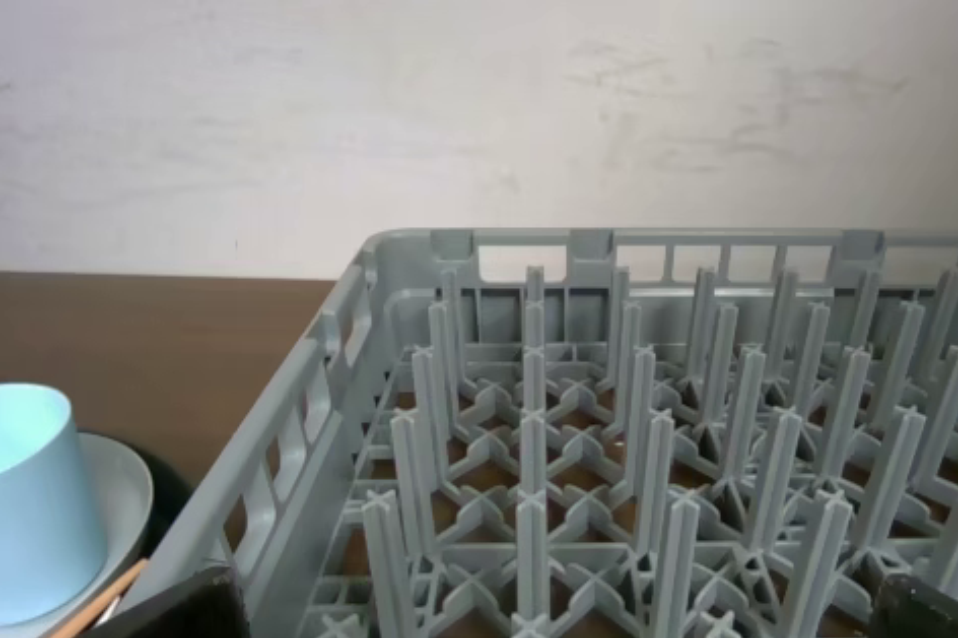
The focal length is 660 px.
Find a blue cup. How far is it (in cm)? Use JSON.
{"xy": [9, 537], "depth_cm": 25.5}
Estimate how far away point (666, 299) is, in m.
0.48
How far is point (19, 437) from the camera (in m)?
0.29
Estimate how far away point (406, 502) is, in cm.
29.4
